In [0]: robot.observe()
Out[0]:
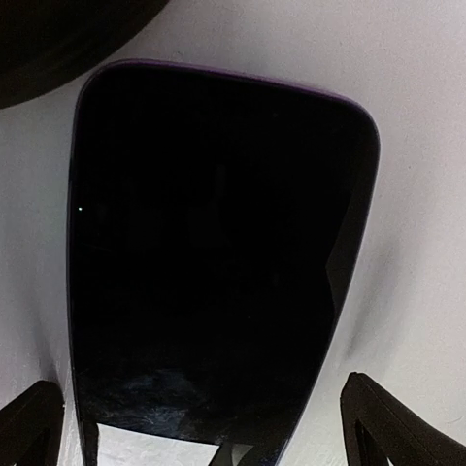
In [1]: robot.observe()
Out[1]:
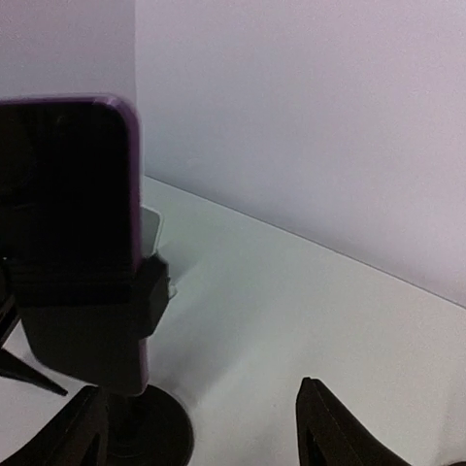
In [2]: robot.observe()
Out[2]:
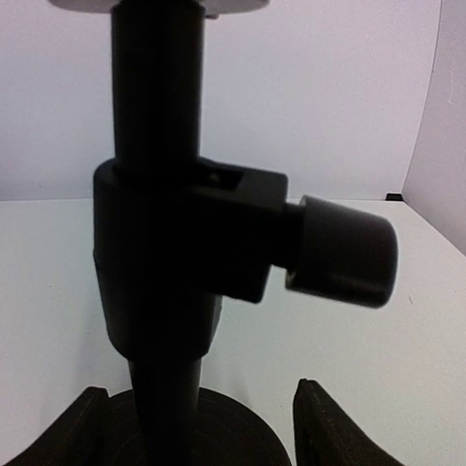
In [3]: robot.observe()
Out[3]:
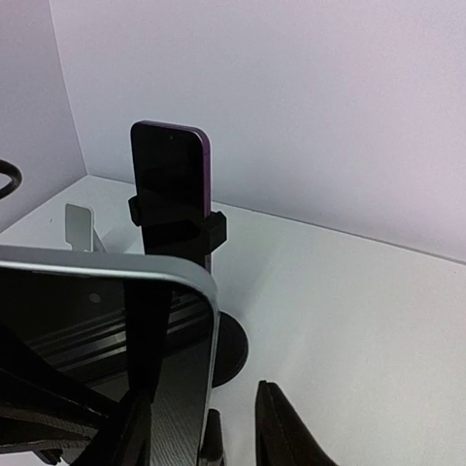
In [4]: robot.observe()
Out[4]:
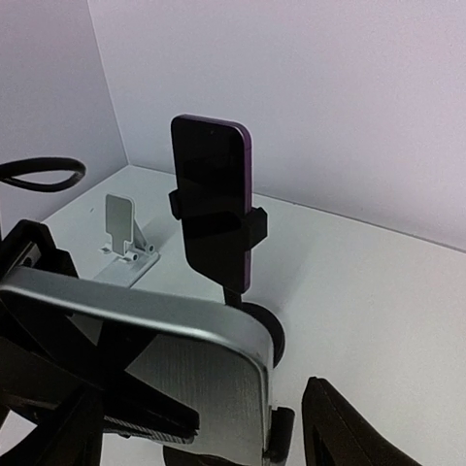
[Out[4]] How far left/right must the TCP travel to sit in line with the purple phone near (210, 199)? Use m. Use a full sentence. The lateral move that lines the hand up with the purple phone near (210, 199) is 0.010 metres right.
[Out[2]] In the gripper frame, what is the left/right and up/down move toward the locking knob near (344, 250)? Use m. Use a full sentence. To aim the arm at the locking knob near (344, 250), jog it 0.018 metres right and 0.069 metres up.
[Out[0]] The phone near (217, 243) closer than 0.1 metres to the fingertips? yes
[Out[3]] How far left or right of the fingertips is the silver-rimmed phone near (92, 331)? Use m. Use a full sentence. Lining my fingers up with the silver-rimmed phone near (92, 331) takes a sideways move of 0.028 metres left.
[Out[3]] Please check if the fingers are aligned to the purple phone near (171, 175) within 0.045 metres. yes
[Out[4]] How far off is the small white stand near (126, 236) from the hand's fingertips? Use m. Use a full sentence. The distance separating the small white stand near (126, 236) from the fingertips is 0.409 metres.
